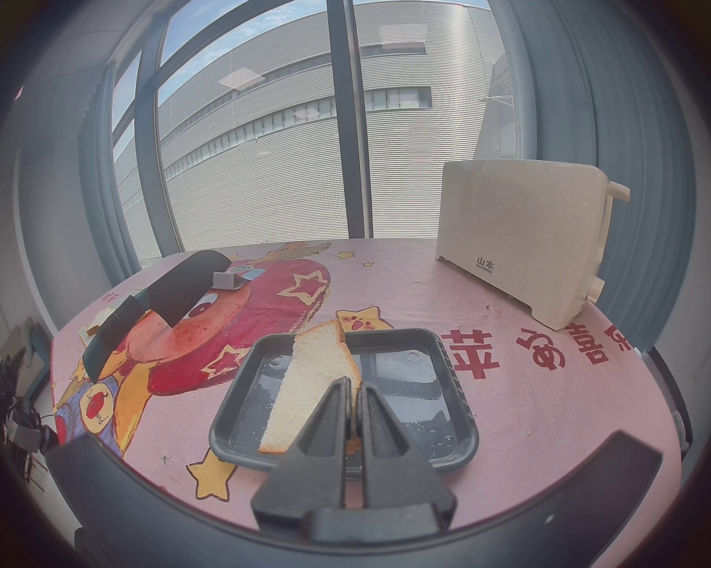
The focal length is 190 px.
Please identify which of the glossy black plastic tray @ (404, 391) and the point at (262, 161) is nearest the camera. -> glossy black plastic tray @ (404, 391)
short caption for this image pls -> Gripper over bread in a tray, toaster nearby
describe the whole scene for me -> A fisheye view over a table with a pink cartoon-print cover, with black gripper jaws in the foreground. A slice of bread sits in a dark tray, with a pale toaster off to the right. Behind the table are large windows with blue-grey curtains, looking out on a ribbed building.
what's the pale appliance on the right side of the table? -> It's an off-white toaster.
How much distance separates the camera from the bread slice @ (304, 391) in millimeters? A rough figure will do. -> 89
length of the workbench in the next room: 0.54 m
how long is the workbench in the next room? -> 0.54 m
Is the point at (493, 393) farther from the camera than the point at (347, 242), or is it the other way around? -> point at (347, 242)
Now determine: the point at (386, 246) or the point at (240, 176), which is farther from the camera? -> point at (240, 176)
